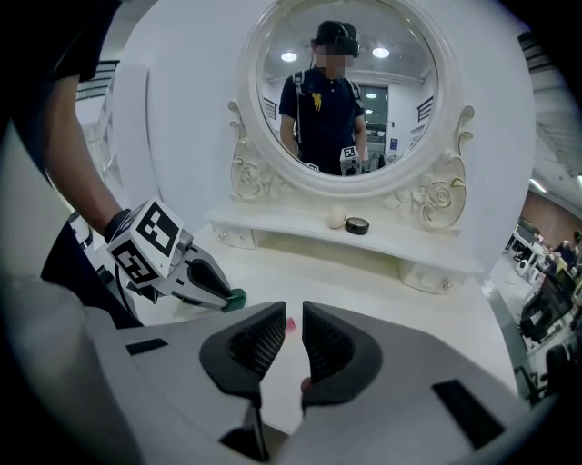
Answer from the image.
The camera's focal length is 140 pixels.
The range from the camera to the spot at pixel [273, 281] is 11.1 in.
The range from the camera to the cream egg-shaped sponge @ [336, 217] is 10.9 in.
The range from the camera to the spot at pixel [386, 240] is 9.7 in.
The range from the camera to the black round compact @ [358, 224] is 10.3 in.
